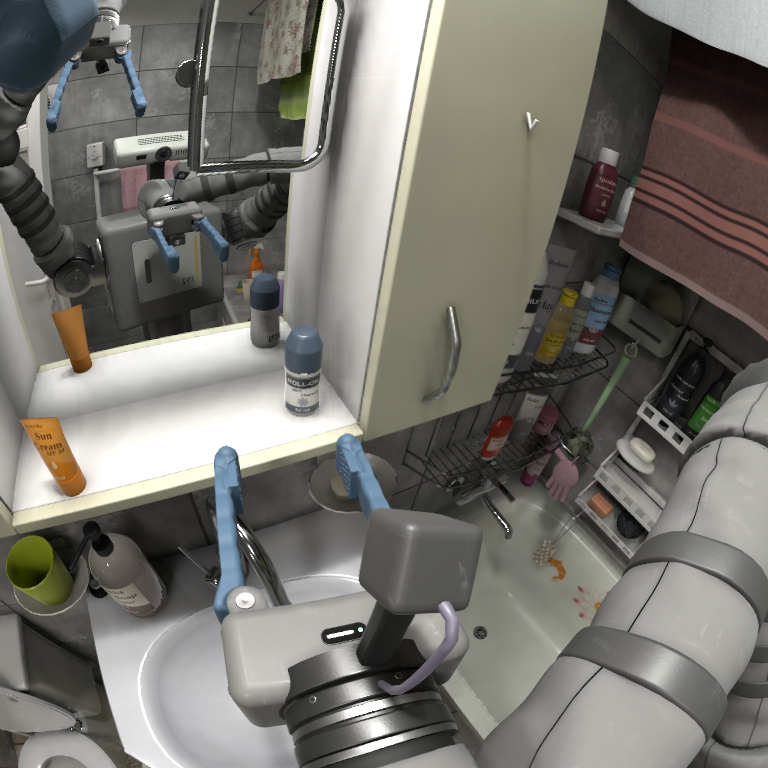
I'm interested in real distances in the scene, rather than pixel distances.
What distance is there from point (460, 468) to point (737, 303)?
0.75 metres

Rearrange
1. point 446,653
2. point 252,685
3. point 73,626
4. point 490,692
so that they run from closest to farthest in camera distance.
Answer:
point 446,653, point 252,685, point 73,626, point 490,692

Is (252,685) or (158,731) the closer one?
(252,685)

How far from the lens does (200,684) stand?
0.50 metres

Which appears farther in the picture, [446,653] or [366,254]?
[366,254]

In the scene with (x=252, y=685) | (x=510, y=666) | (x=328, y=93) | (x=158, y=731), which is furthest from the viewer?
(x=510, y=666)

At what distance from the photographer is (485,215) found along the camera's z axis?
325mm

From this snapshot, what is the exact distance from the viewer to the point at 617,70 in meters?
0.45

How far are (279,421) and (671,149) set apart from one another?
2.137ft

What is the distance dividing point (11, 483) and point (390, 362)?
16.50 inches

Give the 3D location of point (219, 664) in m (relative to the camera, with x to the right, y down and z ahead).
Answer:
(-0.301, 0.513, 0.543)

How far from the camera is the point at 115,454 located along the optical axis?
1.097ft

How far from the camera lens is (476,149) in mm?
276

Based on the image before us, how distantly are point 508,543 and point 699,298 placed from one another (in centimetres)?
96.4

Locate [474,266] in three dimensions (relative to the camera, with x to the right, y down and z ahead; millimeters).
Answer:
(87, -113, 358)

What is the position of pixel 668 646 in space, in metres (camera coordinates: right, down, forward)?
(0.090, 0.083, 0.080)

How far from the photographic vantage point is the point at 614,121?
520 mm

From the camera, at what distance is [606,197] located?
1.735ft

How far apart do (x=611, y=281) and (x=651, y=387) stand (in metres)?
0.34

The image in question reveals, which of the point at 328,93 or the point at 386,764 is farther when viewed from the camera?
the point at 328,93

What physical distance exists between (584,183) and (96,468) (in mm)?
838

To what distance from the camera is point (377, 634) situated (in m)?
0.10

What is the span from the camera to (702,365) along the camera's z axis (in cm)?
65.3
